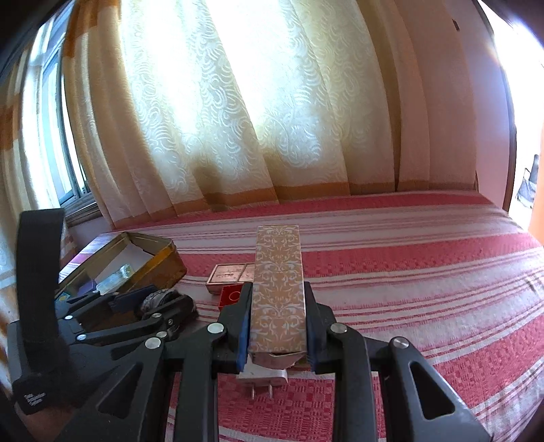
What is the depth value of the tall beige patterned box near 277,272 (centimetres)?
10.5 centimetres, roughly.

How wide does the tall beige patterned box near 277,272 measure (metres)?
Best guess: 0.025 metres.

